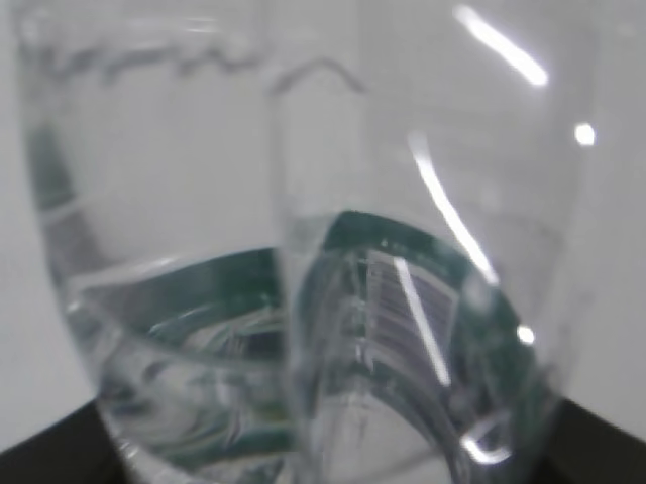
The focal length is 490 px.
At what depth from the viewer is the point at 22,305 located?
30.4cm

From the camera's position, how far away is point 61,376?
338mm

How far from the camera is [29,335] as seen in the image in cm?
31.3
